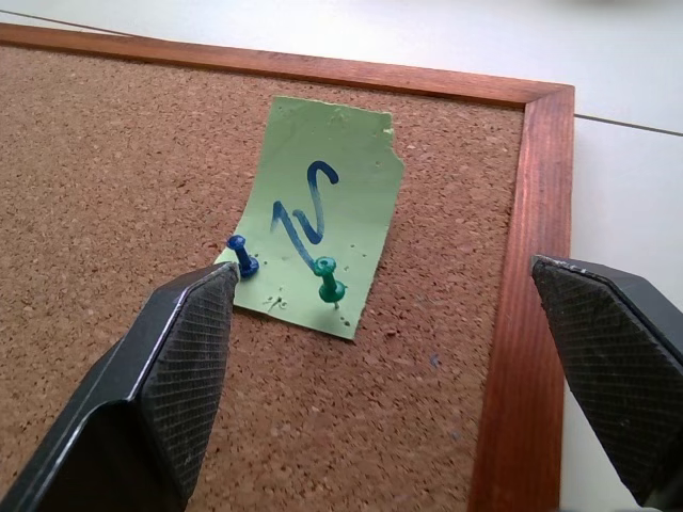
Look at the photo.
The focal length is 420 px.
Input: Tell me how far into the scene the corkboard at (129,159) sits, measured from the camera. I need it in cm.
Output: Approx. 16.9 cm.
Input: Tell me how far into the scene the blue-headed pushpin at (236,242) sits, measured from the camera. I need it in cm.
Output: Approx. 12.2 cm.
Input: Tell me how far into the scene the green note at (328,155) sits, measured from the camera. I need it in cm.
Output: Approx. 14.5 cm.
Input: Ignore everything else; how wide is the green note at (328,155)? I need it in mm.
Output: Approx. 50 mm.
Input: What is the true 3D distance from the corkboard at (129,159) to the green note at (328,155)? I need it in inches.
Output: Approx. 3.3 in.
